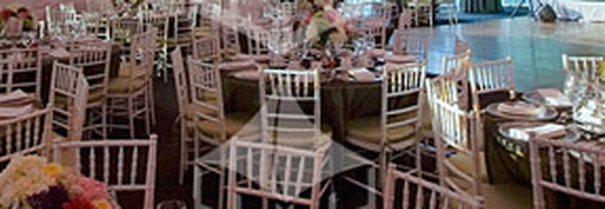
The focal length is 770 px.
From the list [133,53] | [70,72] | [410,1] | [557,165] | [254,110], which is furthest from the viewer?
[410,1]

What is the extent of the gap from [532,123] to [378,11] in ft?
31.1

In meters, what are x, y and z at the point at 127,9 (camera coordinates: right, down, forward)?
(-2.42, -1.31, 10.55)

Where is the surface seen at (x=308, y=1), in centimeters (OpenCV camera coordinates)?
(5, -96, 716)

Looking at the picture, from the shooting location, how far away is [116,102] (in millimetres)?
7624

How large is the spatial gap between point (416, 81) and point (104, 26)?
18.8 ft

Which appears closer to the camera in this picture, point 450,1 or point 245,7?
point 245,7

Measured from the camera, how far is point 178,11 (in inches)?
442

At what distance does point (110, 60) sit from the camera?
22.2 feet

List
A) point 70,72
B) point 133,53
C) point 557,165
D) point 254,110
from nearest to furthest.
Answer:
point 557,165 → point 70,72 → point 254,110 → point 133,53

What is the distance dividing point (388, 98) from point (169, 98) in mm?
3882

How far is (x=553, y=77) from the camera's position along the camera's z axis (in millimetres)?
9330

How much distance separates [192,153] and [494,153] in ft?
8.80

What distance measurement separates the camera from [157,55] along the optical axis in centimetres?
1076

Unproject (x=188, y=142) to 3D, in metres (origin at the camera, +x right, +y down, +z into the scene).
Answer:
(-0.87, 0.29, 5.85)

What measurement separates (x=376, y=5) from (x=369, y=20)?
2778 mm

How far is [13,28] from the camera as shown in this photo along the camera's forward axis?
271 inches

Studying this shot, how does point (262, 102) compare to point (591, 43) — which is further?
point (591, 43)

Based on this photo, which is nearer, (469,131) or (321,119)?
(469,131)

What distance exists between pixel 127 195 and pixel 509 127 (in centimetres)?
246

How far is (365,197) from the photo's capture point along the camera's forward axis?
5.10 meters

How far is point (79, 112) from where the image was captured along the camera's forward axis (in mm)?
3960

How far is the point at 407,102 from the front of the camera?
5330 mm
